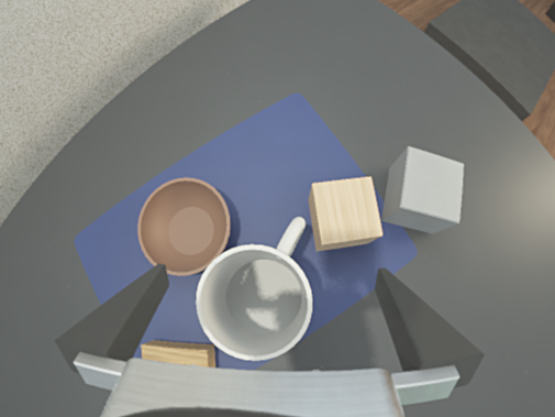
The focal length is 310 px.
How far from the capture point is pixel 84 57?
1.480 ft

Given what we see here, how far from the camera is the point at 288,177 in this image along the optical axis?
33.3 centimetres

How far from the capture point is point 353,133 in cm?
34.4

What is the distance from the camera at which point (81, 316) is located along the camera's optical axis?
0.304 meters

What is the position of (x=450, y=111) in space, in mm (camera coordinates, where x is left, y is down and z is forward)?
(-222, -127, 350)

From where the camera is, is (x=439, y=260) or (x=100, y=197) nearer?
(x=439, y=260)

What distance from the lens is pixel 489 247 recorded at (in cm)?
30.7

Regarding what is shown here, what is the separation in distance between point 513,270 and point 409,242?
0.494ft

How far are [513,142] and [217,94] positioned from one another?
402mm

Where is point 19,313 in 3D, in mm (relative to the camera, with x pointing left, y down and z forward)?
(350, 136, 304)

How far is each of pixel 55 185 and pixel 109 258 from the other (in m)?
0.137

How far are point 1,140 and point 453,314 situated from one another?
75.4cm

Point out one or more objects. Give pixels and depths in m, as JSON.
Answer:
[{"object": "block", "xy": [179, 353], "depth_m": 0.264}, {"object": "bowl", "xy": [184, 226], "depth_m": 0.320}, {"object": "cube", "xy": [344, 214], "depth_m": 0.267}, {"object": "mug", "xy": [256, 299], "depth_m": 0.300}]

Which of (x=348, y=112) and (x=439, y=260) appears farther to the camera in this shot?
(x=348, y=112)

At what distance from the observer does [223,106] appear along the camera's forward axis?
358 mm

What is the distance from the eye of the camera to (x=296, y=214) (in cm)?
32.4

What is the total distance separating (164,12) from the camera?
50.8 centimetres
